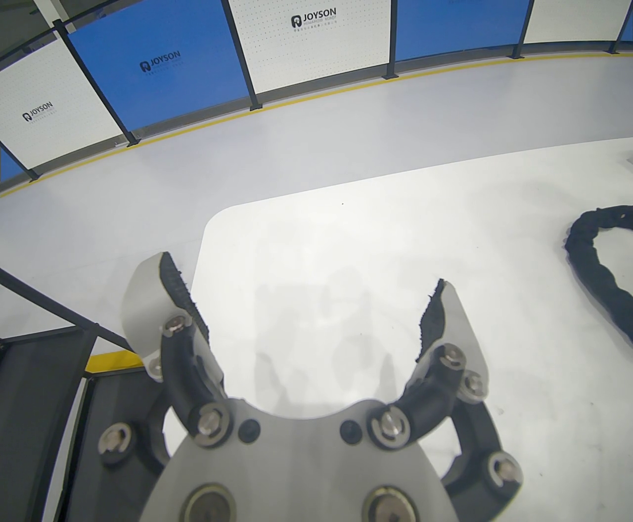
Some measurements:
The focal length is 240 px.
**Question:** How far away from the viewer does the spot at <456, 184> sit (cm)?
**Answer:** 36.5 centimeters

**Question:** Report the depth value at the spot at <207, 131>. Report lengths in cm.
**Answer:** 250.0 centimeters

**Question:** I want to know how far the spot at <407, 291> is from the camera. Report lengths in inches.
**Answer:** 10.4 inches

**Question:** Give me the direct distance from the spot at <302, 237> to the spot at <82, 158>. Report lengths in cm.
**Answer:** 391.1 centimeters

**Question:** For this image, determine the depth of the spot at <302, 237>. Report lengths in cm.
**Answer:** 34.4 centimeters

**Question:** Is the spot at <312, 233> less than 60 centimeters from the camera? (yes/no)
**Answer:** Yes

